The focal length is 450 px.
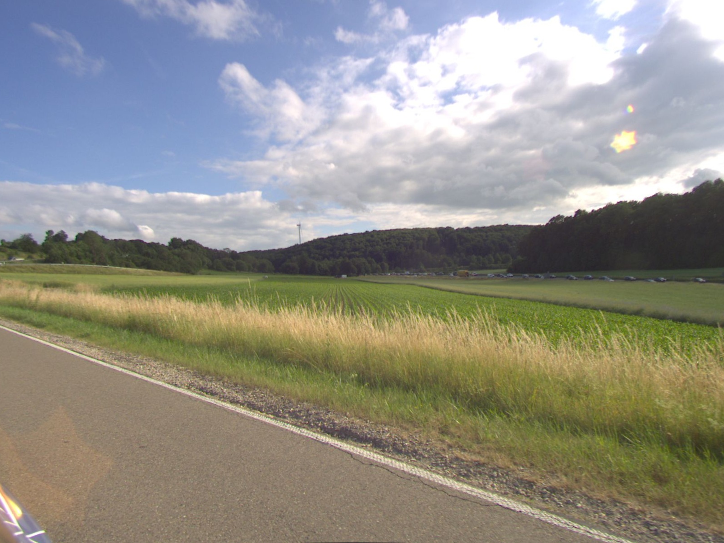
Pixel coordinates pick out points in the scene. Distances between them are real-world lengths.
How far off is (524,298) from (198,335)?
61824mm

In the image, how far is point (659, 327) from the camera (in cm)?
3060

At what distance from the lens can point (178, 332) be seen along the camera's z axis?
10919 mm

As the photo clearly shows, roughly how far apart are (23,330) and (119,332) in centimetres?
403

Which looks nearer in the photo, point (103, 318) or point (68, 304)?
point (103, 318)

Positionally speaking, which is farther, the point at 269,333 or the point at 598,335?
the point at 598,335

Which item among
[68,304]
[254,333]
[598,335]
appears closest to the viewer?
[254,333]

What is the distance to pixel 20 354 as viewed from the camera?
9044 mm

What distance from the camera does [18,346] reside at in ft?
33.5

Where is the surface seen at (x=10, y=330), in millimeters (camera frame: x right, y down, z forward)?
(-10634, 1718, 13508)

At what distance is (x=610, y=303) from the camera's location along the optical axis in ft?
157

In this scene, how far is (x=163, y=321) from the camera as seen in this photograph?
11.6 meters

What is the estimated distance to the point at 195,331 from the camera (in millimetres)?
10907

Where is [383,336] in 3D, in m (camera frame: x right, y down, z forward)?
(0.42, 1.24, 8.95)

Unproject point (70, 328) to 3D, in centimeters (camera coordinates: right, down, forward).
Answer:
(-843, 158, 1295)

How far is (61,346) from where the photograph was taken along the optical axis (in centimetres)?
1037

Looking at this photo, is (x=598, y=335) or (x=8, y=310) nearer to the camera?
(x=8, y=310)

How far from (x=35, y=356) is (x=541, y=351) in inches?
650

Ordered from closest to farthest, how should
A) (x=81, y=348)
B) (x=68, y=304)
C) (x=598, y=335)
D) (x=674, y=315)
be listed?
(x=81, y=348) < (x=68, y=304) < (x=598, y=335) < (x=674, y=315)

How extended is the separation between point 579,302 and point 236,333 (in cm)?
5013

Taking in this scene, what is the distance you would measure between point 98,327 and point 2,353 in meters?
3.58

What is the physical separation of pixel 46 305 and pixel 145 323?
10.0m

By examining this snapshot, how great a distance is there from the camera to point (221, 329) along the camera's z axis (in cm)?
1179
